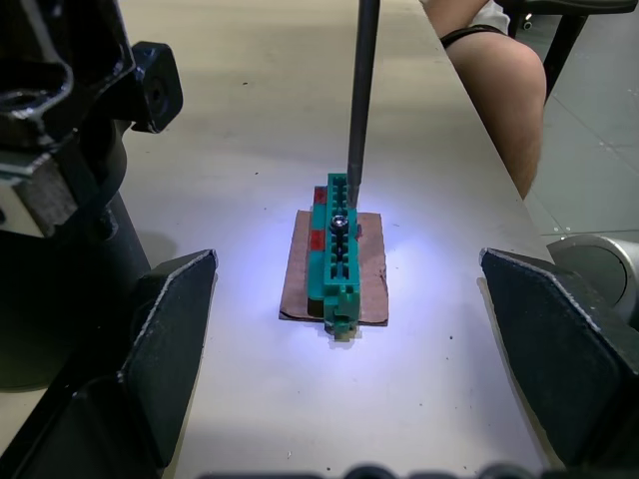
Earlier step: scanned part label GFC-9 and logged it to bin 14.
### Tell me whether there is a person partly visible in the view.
Yes, partly.

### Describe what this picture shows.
A gripper's view of a pale tabletop where a teal slotted part sits on a piece of brown cardboard, with a thin dark rod reaching down to it and a person's bare leg beside the table.

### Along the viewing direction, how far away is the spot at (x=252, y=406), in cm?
The spot at (x=252, y=406) sits about 8.7 centimeters away.

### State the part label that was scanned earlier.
GFC-9

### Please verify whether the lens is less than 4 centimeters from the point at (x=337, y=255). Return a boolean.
False

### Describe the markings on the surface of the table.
The pale tabletop is mostly plain, with a few small dark specks scattered over it.

